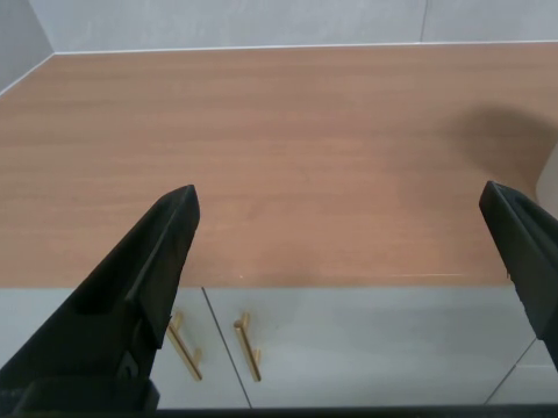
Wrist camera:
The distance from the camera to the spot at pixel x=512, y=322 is 41.4 cm.
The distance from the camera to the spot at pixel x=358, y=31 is 74.2 cm.
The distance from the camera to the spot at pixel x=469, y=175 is 43.1 cm.
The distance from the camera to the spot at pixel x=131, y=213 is 43.0 cm.
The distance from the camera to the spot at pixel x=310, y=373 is 54.5 cm.
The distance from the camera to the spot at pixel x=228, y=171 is 47.3 cm.
